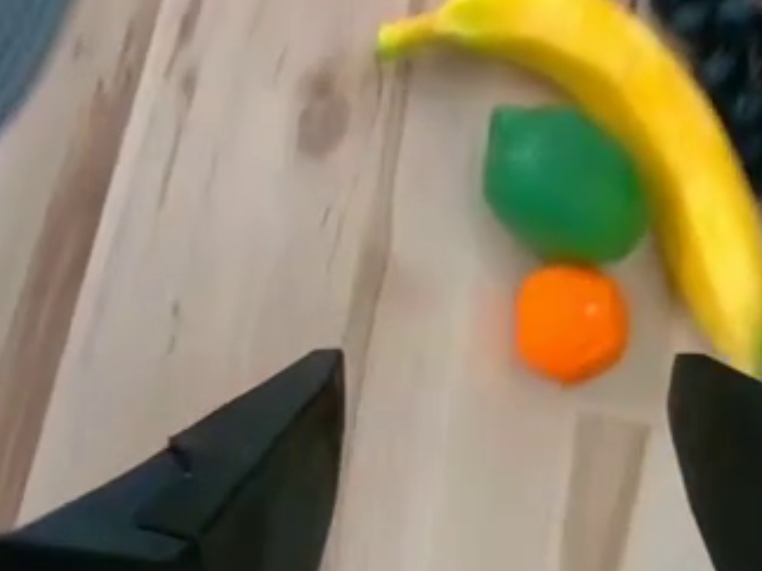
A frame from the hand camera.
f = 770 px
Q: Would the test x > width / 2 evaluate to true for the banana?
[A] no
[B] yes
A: [B]
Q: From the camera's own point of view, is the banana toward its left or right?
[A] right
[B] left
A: [A]
